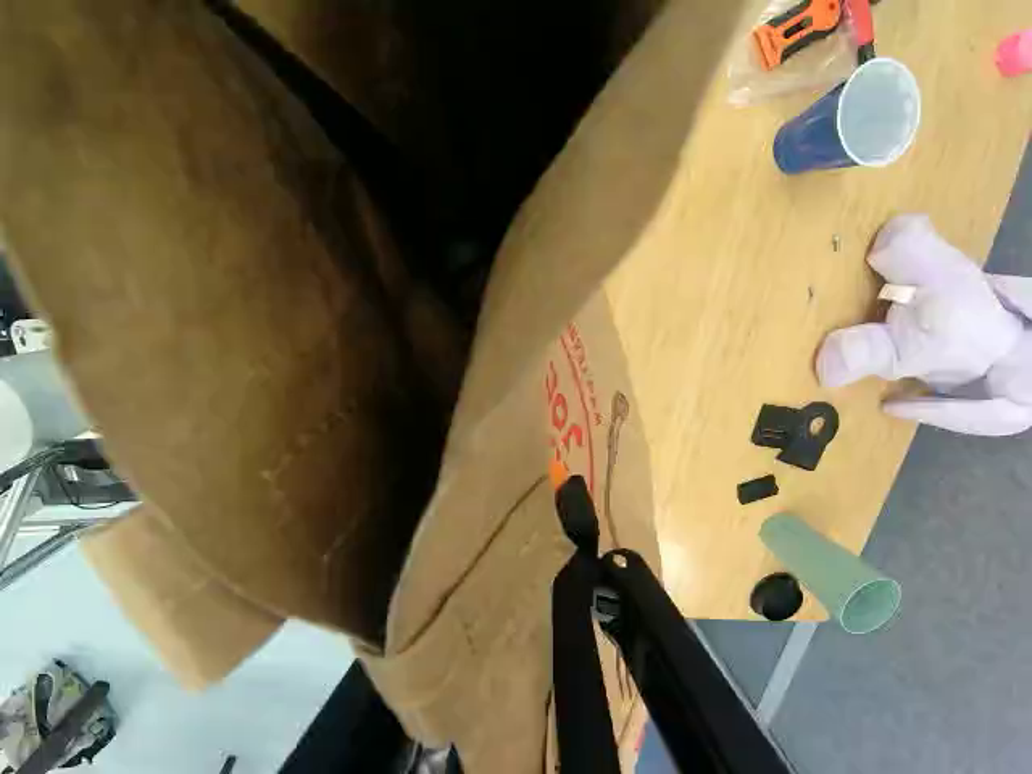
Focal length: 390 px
Question: Check whether the width of the green cup at (855, 605) is under 5cm. (yes/no)
Answer: No.

Question: distance camera the blue cup at (865, 121)
Roughly is fine.
Answer: Somewhere near 41cm.

